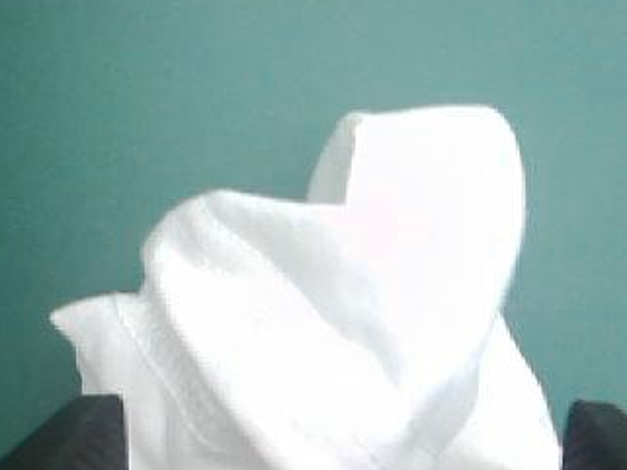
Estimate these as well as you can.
> For this image, determine the depth of the point at (295, 135). (in inches) Round it. Leave out the unit.
8
> Is the point at (110, 43) more distant from the camera than 17 inches? Answer yes or no.
No.
> Give me the depth of the point at (282, 34). (in inches) Round it. Leave out the unit.
8
> what is distance of the point at (379, 80) to the camera
(in inches) Round it. Leave out the unit.
8
> Checking: how far is the point at (540, 211) from my camera right now in inches? Round it. Leave out the unit.
8
> What is the true 3D distance from the point at (540, 211) to the point at (45, 346) in inches? Round it. Leave out the unit.
4
> the depth at the point at (542, 145) in inches? Round it. Leave out the unit.
8
> Quick one: depth of the point at (45, 346) in inches? Round it. Leave out the unit.
8
